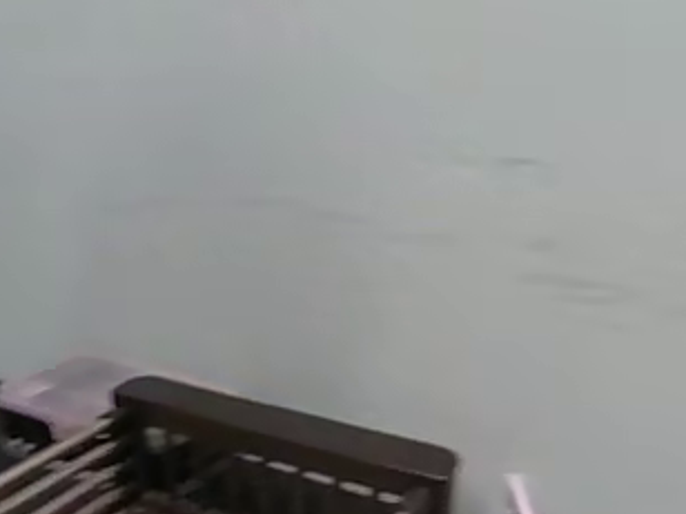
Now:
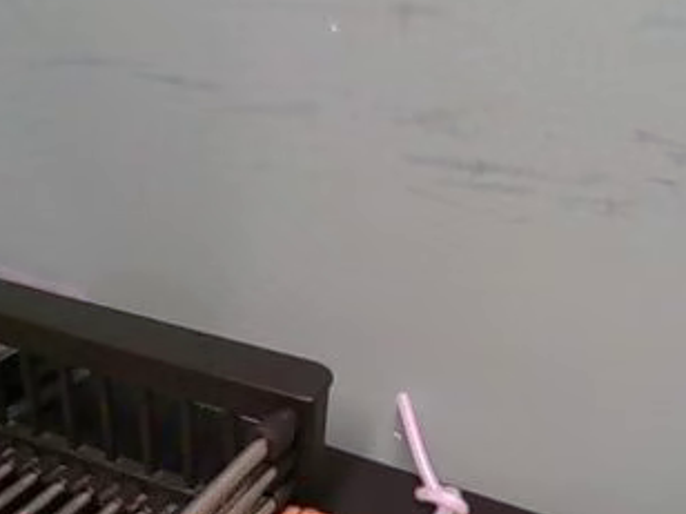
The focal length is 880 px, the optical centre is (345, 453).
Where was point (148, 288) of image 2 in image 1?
[290, 385]
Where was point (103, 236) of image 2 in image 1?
[253, 343]
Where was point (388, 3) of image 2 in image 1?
[500, 155]
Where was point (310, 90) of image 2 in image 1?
[434, 223]
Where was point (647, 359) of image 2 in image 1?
out of view
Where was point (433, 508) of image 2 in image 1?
out of view
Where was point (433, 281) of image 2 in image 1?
[540, 377]
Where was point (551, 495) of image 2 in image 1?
out of view
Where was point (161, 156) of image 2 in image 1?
[306, 277]
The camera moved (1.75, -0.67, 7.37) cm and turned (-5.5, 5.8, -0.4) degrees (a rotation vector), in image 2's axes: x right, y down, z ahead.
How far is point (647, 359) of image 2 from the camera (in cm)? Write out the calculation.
Same point in image 1: out of view, so can't triangulate
Depth by eye ≈ 38.9 cm
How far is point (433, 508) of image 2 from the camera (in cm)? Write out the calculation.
Same point in image 1: out of view, so can't triangulate
Depth by eye ≈ 44.1 cm
